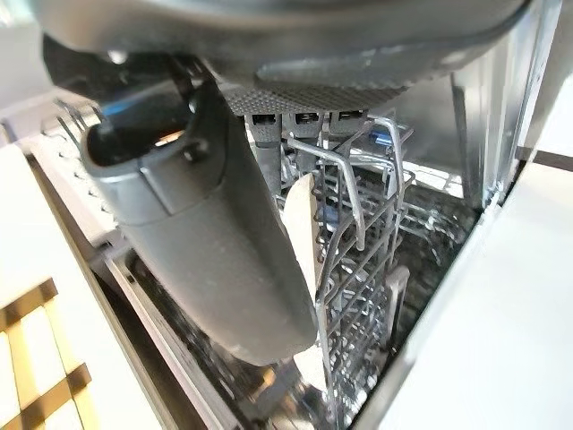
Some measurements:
**Question:** Next: depth of the spot at (528, 315) minus depth of the spot at (121, 184).
**Answer:** 29.2 cm behind.

